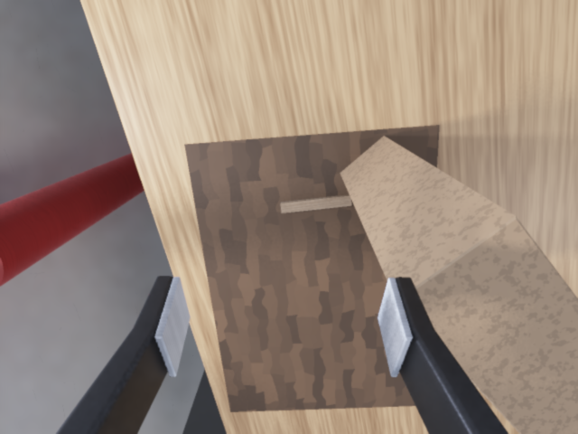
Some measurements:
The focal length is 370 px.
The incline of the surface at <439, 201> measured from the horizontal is 90°.
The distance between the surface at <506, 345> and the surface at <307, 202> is 260 mm.
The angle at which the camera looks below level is 70°.
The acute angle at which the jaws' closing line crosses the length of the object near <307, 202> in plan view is 7°.
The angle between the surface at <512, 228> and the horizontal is 1°.
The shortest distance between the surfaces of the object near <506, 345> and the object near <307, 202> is 7 mm.
